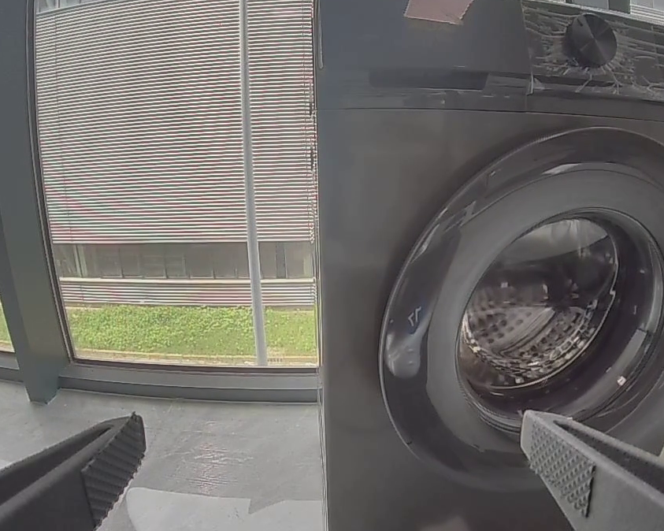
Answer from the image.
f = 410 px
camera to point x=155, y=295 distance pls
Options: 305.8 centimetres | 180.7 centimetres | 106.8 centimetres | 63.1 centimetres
106.8 centimetres
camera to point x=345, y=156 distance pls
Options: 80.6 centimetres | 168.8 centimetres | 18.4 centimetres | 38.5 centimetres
38.5 centimetres
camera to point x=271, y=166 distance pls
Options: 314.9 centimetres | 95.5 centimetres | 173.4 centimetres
95.5 centimetres
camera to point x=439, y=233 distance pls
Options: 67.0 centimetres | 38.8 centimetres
38.8 centimetres
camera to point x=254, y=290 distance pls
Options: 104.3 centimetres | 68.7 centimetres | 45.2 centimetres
104.3 centimetres
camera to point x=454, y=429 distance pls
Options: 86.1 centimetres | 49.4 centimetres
49.4 centimetres
